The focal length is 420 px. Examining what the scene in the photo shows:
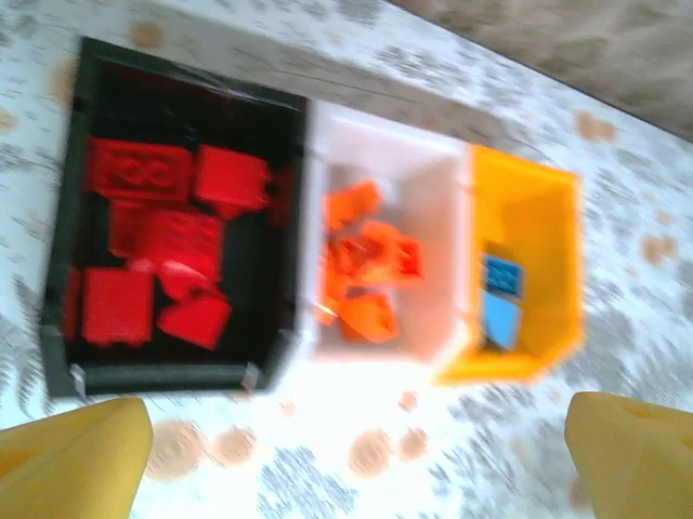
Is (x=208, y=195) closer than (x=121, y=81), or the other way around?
(x=121, y=81)

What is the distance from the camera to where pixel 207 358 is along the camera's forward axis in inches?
9.78

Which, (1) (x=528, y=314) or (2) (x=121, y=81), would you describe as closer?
(2) (x=121, y=81)

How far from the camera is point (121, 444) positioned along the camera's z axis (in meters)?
0.084

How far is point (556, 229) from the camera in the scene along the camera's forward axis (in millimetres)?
359

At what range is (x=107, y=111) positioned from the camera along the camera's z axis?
23.0 cm

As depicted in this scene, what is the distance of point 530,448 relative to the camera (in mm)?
406

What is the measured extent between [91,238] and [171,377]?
0.302 ft

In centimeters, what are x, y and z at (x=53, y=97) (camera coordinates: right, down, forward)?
(-18.4, -10.1, 25.8)

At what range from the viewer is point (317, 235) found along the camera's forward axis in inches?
9.57

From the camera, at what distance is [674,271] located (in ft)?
1.791

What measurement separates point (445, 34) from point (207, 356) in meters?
0.365

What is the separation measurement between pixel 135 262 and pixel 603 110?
0.542 metres

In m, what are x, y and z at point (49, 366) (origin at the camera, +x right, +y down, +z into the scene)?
(-0.143, 0.050, 0.198)

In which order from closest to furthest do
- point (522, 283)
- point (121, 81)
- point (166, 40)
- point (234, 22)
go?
1. point (121, 81)
2. point (166, 40)
3. point (234, 22)
4. point (522, 283)

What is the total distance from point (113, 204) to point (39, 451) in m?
0.209

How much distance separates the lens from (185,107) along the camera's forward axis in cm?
24.1

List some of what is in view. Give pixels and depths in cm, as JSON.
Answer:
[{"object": "black bin", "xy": [60, 216], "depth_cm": 18.8}]
